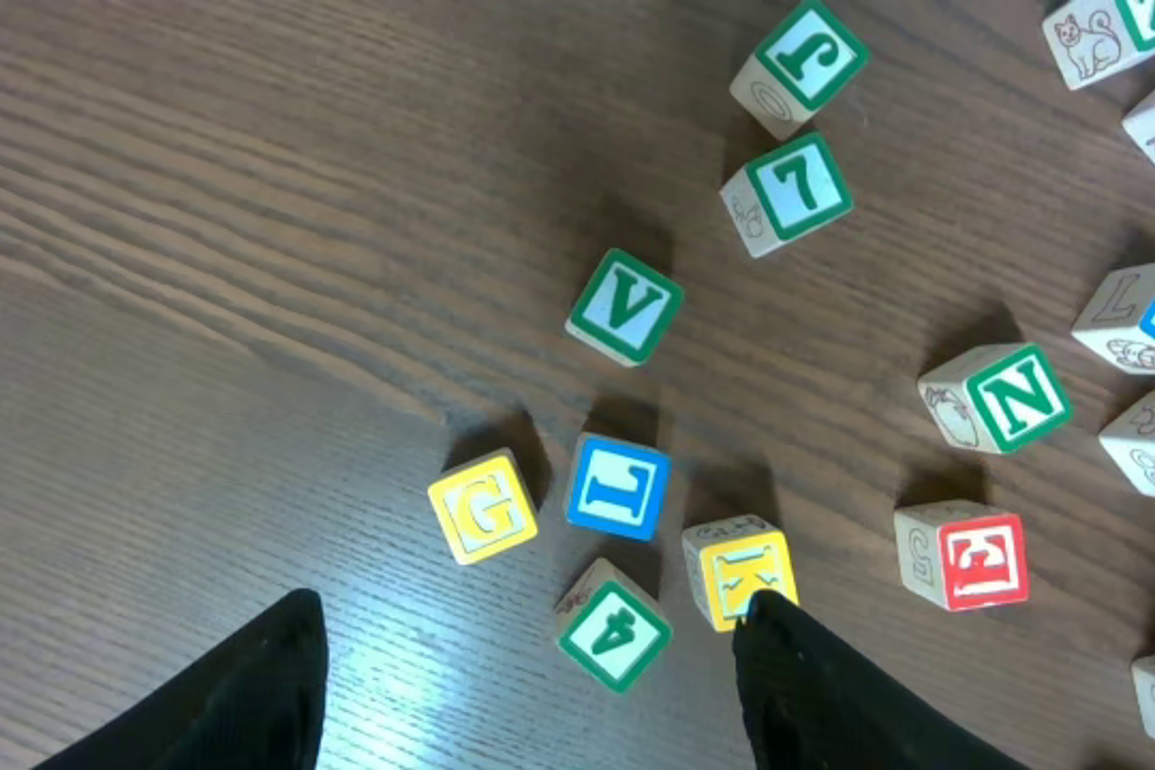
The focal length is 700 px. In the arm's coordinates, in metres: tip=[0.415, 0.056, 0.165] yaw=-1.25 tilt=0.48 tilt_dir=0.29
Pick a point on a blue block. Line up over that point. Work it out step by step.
Blue block: at (619, 482)
Spot straight below the gripper: (516, 496)
Error right in the picture ≈ 0.034 m
Error up in the picture ≈ 0.005 m
Picture right, in the arm's axes = (cos(yaw), sin(yaw)) = (cos(-1.25), sin(-1.25)) = (0.315, -0.949)
Picture up, in the arm's axes = (-sin(yaw), cos(yaw)) = (0.949, 0.315)
Move = error right × picture right + error up × picture up = 0.034 × (0.315, -0.949) + 0.005 × (0.949, 0.315) = (0.015, -0.031) m
Goal = tip + move = (0.415, 0.056) + (0.015, -0.031) = (0.430, 0.025) m
Length of the move = √(0.015² + (-0.031)²) = 0.034 m
Lined up to begin with (within 0.02 m)? 0.034 ≥ 0.02, so no
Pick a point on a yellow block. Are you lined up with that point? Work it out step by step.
Yellow block: at (482, 501)
Spot straight below the gripper: (516, 496)
Error right in the picture ≈ -0.012 m
Error up in the picture ≈ -0.001 m
Picture right, in the arm's axes = (cos(yaw), sin(yaw)) = (cos(-1.25), sin(-1.25)) = (0.315, -0.949)
Picture up, in the arm's axes = (-sin(yaw), cos(yaw)) = (0.949, 0.315)
Move = error right × picture right + error up × picture up = -0.012 × (0.315, -0.949) + (-0.001) × (0.949, 0.315) = (-0.005, 0.011) m
Goal = tip + move = (0.415, 0.056) + (-0.005, 0.011) = (0.410, 0.067) m
Length of the move = √((-0.005)² + 0.011²) = 0.012 m
Lined up (within 0.02 m)? 0.012 < 0.02, so yes
